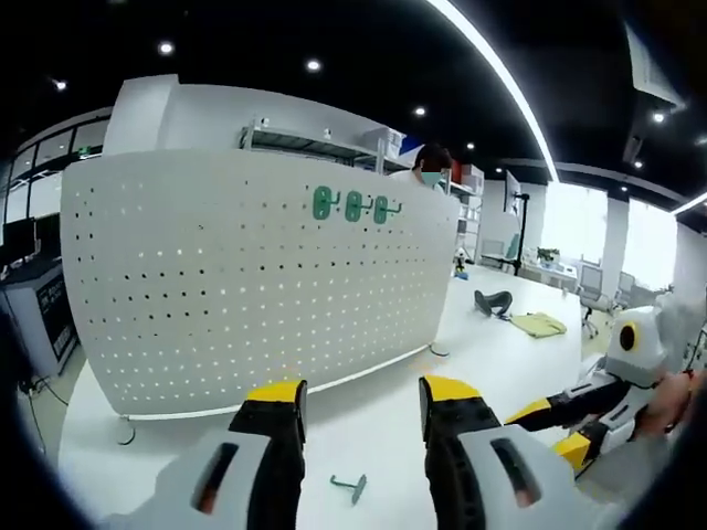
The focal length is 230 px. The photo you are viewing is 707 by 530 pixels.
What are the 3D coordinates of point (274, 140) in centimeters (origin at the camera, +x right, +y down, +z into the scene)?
(-87.0, -133.8, 203.0)

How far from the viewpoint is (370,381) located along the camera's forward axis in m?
0.417

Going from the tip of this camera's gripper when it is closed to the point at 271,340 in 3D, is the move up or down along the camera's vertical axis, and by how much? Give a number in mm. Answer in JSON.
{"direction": "down", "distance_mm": 48}

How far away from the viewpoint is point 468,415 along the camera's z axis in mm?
57

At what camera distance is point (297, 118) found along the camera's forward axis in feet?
7.847

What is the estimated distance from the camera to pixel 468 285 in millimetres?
1205

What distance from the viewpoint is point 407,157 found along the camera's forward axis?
141.23 inches

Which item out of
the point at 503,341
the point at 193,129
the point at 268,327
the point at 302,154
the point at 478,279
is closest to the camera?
the point at 268,327

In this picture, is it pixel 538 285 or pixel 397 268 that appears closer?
pixel 397 268

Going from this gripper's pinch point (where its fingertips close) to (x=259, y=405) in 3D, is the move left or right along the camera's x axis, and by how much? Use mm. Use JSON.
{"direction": "left", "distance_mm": 38}

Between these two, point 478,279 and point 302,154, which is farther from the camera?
point 302,154

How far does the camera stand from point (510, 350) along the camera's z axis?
1.748 feet

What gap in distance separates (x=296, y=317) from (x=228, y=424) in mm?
208

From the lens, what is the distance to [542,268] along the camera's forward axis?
2.431m

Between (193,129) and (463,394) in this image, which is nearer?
(463,394)

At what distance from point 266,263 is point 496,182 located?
574.5cm

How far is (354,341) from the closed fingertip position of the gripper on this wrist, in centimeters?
28.3

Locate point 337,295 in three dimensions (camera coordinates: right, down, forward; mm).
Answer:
(-32, 38, 351)

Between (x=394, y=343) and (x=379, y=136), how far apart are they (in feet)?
9.556

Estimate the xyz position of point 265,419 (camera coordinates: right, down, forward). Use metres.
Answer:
(-0.035, 0.055, 0.069)

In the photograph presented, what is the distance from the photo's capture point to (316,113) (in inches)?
98.47

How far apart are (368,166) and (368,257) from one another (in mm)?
3099

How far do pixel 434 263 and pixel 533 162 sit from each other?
17.030 feet

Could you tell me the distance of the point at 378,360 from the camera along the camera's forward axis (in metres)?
0.453

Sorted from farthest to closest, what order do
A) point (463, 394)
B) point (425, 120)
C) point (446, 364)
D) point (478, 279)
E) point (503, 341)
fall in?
point (425, 120), point (478, 279), point (503, 341), point (446, 364), point (463, 394)

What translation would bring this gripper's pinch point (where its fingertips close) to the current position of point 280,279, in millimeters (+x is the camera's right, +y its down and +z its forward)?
(-99, -38, 166)

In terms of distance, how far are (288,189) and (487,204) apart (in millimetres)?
5522
